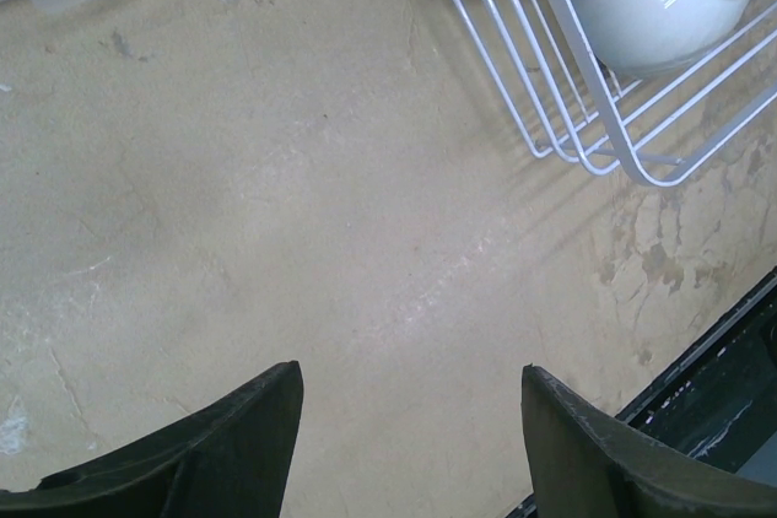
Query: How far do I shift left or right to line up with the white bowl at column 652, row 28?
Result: 12.5 cm to the right
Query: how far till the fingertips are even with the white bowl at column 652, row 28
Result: Approx. 21.4 cm
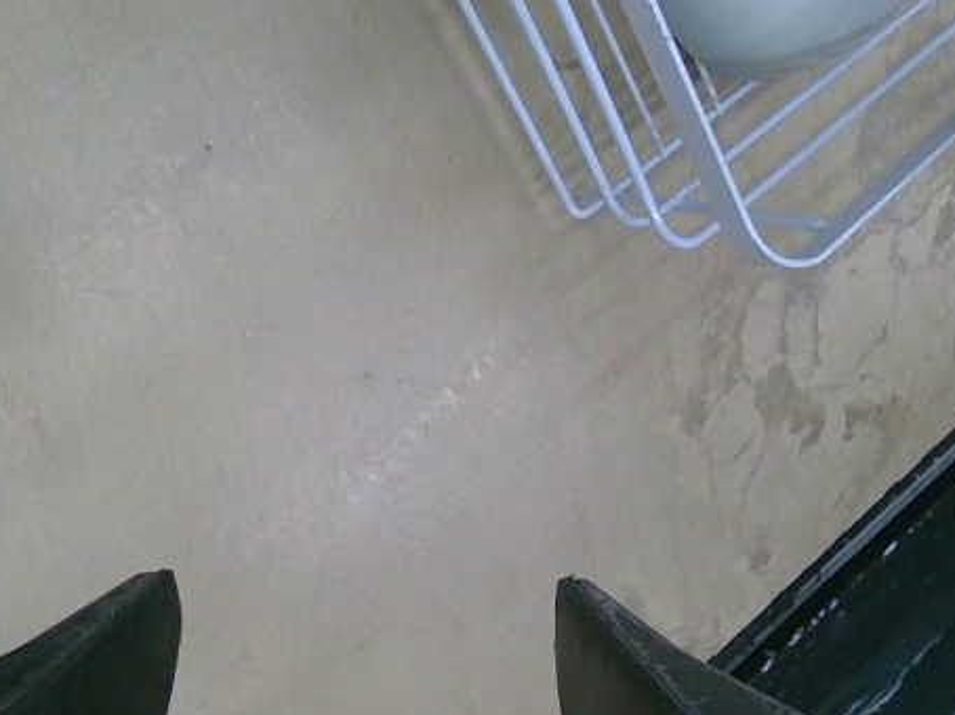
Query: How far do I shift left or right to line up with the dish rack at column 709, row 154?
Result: 8.3 cm to the right
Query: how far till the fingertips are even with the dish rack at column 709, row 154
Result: Approx. 12.5 cm
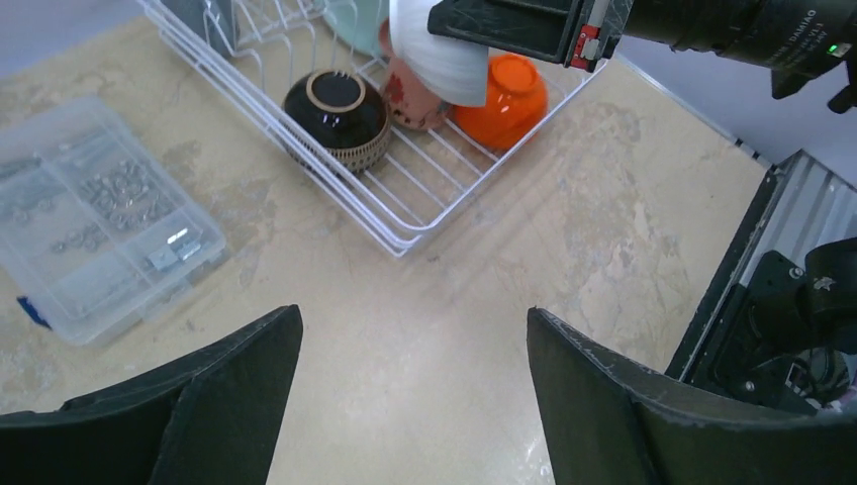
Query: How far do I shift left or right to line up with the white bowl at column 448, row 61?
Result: 1.6 cm to the right
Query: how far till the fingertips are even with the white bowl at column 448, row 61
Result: Approx. 18.2 cm
